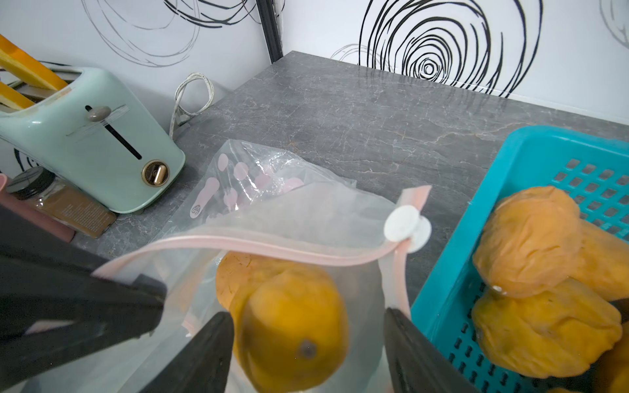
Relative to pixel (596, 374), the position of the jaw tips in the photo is higher.
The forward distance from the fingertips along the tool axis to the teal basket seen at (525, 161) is 140 mm.
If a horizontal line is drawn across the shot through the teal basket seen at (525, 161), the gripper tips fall below it.
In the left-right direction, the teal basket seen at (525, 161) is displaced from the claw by 205 mm to the right.
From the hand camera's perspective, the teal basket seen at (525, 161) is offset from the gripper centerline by 21 mm up.
